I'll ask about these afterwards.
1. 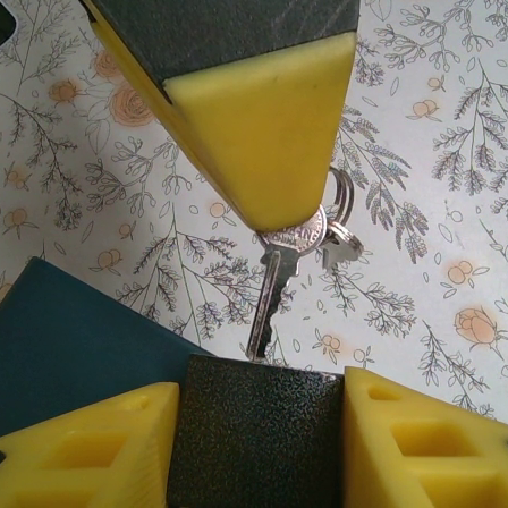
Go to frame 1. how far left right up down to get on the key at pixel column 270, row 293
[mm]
4 mm to the right, 15 mm up
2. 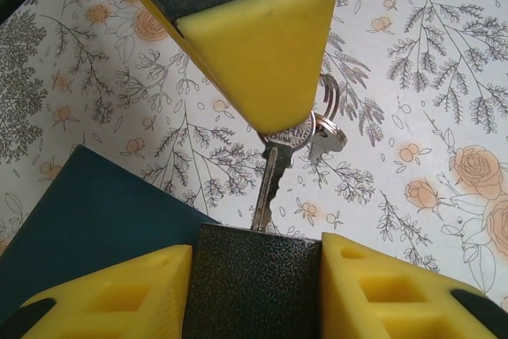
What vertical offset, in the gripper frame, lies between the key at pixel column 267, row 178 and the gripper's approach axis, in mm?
14 mm up
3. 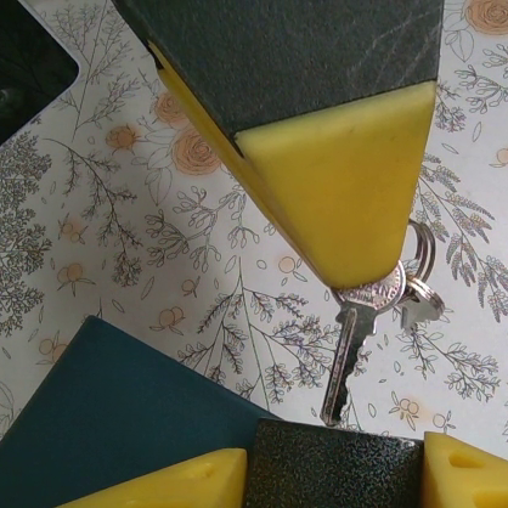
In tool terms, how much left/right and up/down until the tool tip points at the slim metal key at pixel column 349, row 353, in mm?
5 mm to the right, 12 mm up
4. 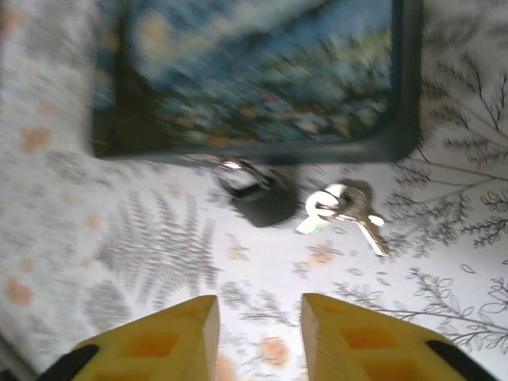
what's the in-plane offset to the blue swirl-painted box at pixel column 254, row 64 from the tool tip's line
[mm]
1 mm to the left, 65 mm up
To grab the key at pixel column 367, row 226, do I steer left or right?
Right
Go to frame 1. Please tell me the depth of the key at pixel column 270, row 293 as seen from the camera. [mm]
103 mm
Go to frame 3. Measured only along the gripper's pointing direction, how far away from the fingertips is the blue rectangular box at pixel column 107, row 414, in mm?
13 mm
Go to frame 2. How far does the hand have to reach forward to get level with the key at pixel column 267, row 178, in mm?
17 mm
